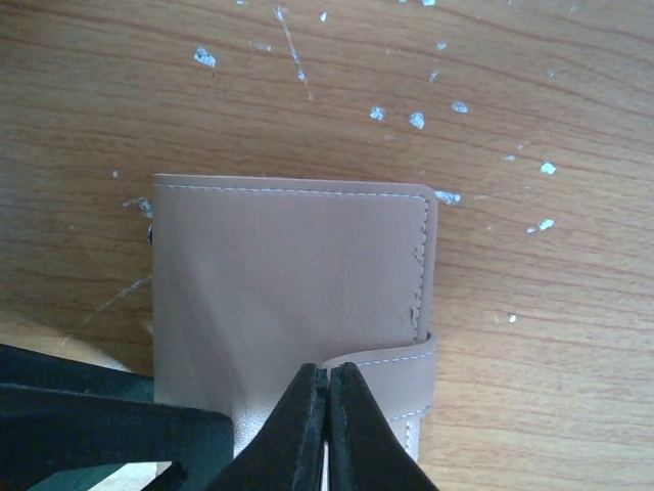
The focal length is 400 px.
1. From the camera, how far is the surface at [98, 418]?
7.2 cm.
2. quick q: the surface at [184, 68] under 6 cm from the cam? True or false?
False.
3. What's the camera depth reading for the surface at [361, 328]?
10.9 cm.
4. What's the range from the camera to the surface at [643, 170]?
12.9 cm.
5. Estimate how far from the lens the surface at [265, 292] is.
10.5 cm.
